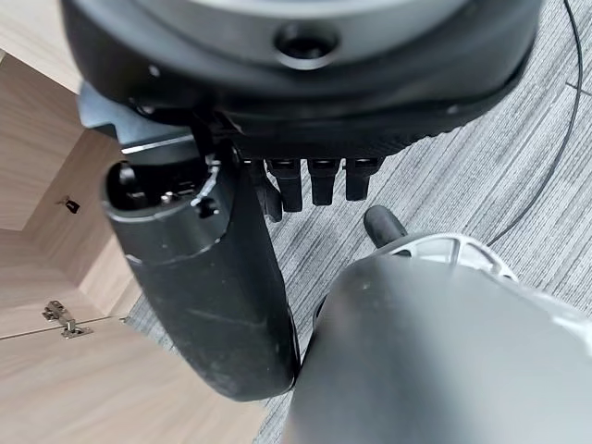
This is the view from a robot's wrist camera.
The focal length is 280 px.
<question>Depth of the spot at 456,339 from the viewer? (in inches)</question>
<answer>3.3</answer>
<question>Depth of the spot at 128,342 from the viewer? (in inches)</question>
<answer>21.1</answer>
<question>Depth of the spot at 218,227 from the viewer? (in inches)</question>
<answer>2.4</answer>
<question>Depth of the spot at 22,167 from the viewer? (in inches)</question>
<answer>20.3</answer>
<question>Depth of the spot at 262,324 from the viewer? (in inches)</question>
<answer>3.1</answer>
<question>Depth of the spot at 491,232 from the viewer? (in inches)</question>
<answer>18.6</answer>
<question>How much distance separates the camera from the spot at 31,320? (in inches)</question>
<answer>16.4</answer>
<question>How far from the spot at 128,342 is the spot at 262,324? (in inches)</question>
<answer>23.0</answer>
